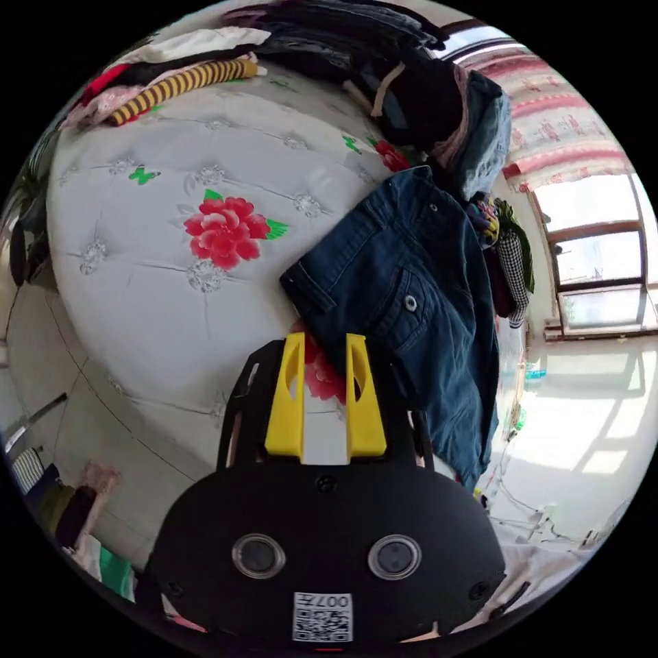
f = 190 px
**need distance point column 293, row 223 to point column 326, row 430
Use meters. Leave out the unit.**
0.204

**does point column 365, row 241 exceed 0.4 m in distance from the camera
Write 1 for yes and 0 for no.**
0

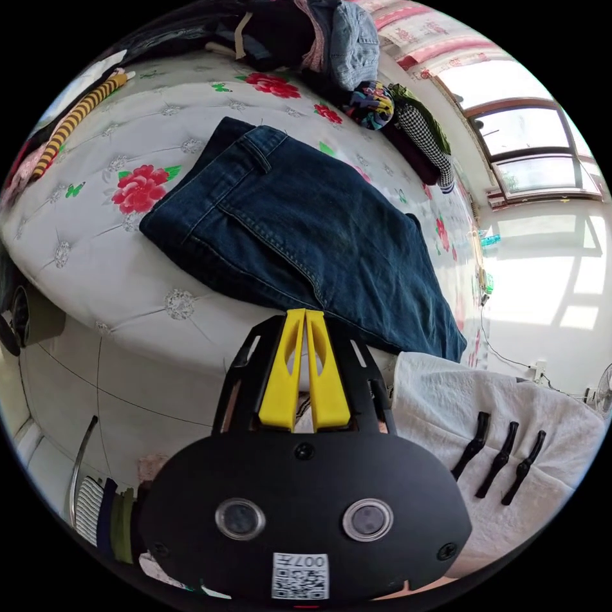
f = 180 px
**need distance point column 232, row 380 to point column 386, row 188
Use meters. Leave out the unit.**
0.468

**does point column 301, row 204 exceed 0.12 m in distance from the camera
Write 1 for yes and 0 for no.**
1

